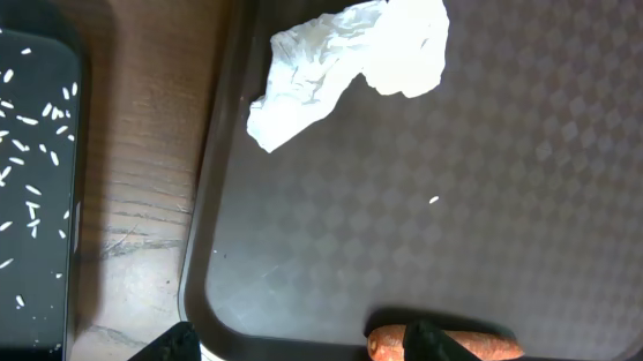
Before grasping the carrot, what lateral and vertical alignment move is needed, in centimeters? 12.9 cm to the right and 12.6 cm down, then it's aligned.
Given the gripper's current pointing direction, how far ahead of the fingertips is the carrot, in centimeters? 11.8 cm more.
What is the current distance between the fingertips and the crumpled tissue, in centimeters? roughly 13.8 cm
